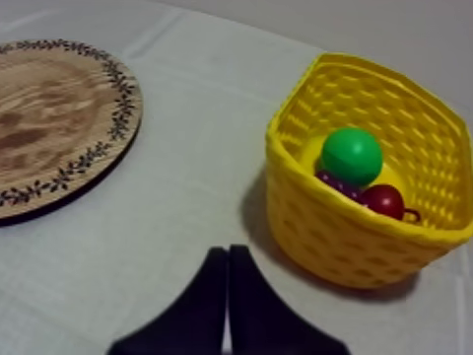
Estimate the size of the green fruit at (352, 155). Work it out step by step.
Real size ≈ 6.1 cm
Opposite edges: (323, 145), (381, 165)
Size in the image = sqrt((381 - 323)^2 + (165 - 145)^2) = 61 px
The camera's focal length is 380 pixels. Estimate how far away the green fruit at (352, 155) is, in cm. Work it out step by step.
Depth = focal length * real size / size in the image = 380 * 6.1 / 61 = 38.0 cm
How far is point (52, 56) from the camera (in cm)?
43.9
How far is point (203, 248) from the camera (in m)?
0.307
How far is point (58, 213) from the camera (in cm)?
29.7
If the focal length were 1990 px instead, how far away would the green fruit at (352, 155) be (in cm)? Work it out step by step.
Depth = focal length * real size / size in the image = 1990 * 6.1 / 61 = 199.0 cm
